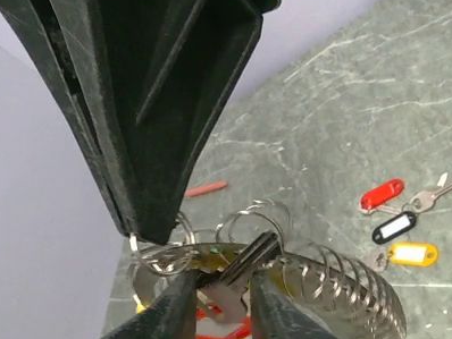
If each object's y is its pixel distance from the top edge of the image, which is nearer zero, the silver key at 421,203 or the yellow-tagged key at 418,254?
the silver key
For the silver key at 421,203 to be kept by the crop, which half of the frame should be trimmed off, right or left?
left
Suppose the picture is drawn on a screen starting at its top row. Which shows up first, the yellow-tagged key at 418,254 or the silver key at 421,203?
the silver key
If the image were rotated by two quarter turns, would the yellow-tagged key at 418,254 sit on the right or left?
left
